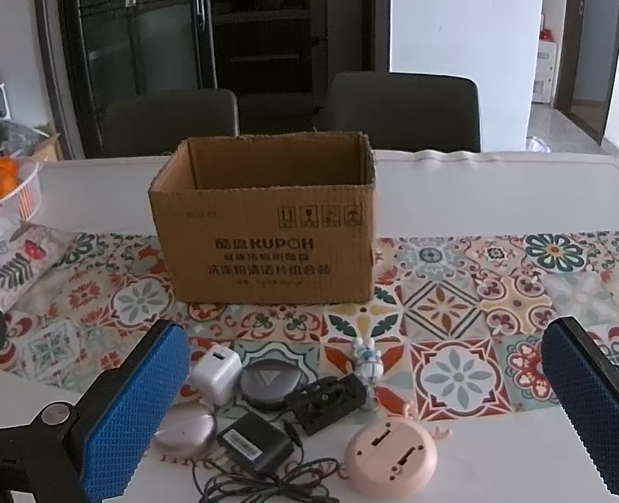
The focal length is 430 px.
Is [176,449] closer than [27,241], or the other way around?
[176,449]

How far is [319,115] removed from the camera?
6.219ft

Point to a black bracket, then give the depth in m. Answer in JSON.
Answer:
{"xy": [326, 401], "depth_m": 0.354}

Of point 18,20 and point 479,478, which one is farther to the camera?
point 18,20

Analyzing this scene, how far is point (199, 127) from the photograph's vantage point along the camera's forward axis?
903 millimetres

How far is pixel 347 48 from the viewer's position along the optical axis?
65.61 inches

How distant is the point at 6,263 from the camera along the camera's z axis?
49.6 cm

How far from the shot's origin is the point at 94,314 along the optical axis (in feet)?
1.629

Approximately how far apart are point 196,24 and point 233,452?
1.692 meters

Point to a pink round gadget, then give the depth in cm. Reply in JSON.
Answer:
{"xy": [391, 457], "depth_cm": 30.1}

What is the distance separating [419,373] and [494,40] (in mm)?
1479

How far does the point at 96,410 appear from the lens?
77 mm

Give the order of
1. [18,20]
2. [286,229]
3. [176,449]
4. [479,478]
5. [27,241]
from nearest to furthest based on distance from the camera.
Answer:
[479,478]
[176,449]
[286,229]
[27,241]
[18,20]

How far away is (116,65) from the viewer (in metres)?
1.718

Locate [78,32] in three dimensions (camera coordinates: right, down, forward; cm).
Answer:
(-113.0, -96.9, 159.5)

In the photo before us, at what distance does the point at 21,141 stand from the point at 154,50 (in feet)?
2.640

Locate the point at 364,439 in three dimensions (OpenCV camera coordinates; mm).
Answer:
(39, 152, 317)

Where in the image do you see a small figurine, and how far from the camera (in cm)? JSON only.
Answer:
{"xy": [367, 363], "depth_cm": 38.9}

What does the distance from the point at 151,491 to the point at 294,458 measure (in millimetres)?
133

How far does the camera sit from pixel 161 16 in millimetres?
1564
